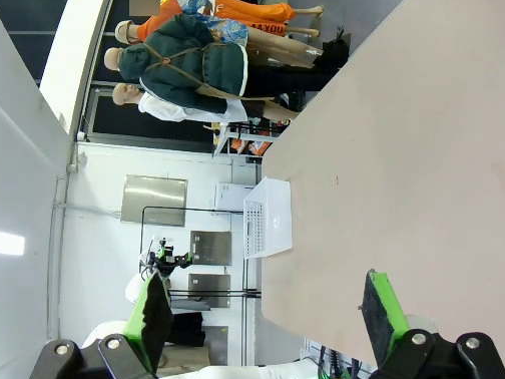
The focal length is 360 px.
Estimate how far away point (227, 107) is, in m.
2.446
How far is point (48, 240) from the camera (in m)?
3.524
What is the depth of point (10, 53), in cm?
227.1
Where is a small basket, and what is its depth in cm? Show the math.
Position in the image: (266, 205)
Endpoints: (266, 177), (268, 255)
Size in the image = sqrt((268 - 266)**2 + (255 - 177)**2) = 78 px
Physical size ~ 23.7 cm
Depth = focal length * physical size / size in the image = 360 * 23.7 / 78 = 109.4 cm
